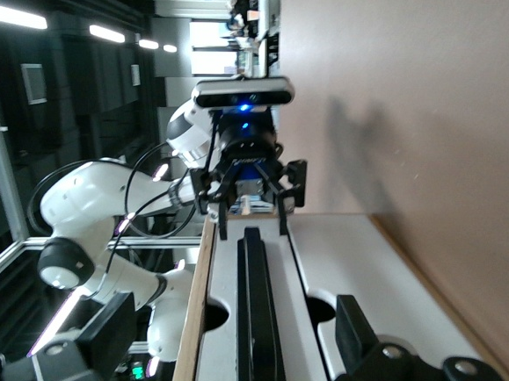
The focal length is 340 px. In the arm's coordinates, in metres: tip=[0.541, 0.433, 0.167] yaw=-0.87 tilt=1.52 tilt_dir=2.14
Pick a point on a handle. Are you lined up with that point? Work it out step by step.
Handle: pixel (259, 298)
Spot straight below the gripper: right of the image
Gap right in the image ≈ -0.050 m
Gap up in the image ≈ -0.016 m
Image right, in the arm's axes = (cos(yaw), sin(yaw)) = (cos(-0.87), sin(-0.87)) = (0.645, -0.764)
Image up, in the arm's axes = (-sin(yaw), cos(yaw)) = (0.764, 0.645)
Move = gap right · image right + gap up · image up = -0.050 · (0.645, -0.764) + (-0.016) · (0.764, 0.645) = (-0.044, 0.028) m
Goal = tip + move = (0.541, 0.433) + (-0.044, 0.028) = (0.497, 0.461) m
Length of the move = √((-0.044)² + 0.028²) = 0.052 m
Lined up (within 0.02 m)? 0.052 ≥ 0.02, so no
